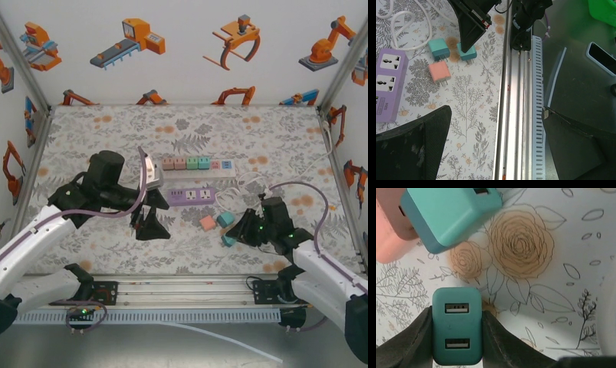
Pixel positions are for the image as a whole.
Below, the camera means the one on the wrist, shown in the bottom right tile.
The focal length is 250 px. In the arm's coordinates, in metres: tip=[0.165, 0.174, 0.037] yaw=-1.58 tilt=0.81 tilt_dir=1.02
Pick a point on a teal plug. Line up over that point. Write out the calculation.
Teal plug: pixel (456, 336)
Where the gripper would land: (485, 298)
Offset right in the image ~ 0.016 m (measured parallel to the ground, though from here the point appears left of the landing spot)
Offset up in the image ~ 0.004 m
Image right, in the arm's axes = (cos(yaw), sin(yaw)) = (cos(-1.58), sin(-1.58)) = (-0.009, -1.000)
Image up, in the arm's axes = (-sin(yaw), cos(yaw)) = (1.000, -0.009)
Move = offset right * image right + offset up * image up = 0.016 * (-0.009, -1.000) + 0.004 * (1.000, -0.009) = (0.004, -0.016) m
Goal = tip + move = (0.165, 0.174) + (0.004, -0.016) = (0.169, 0.158) m
Length of the move = sqrt(0.004**2 + (-0.016)**2) = 0.016 m
Already lined up (within 0.02 m)? 0.016 < 0.02, so yes
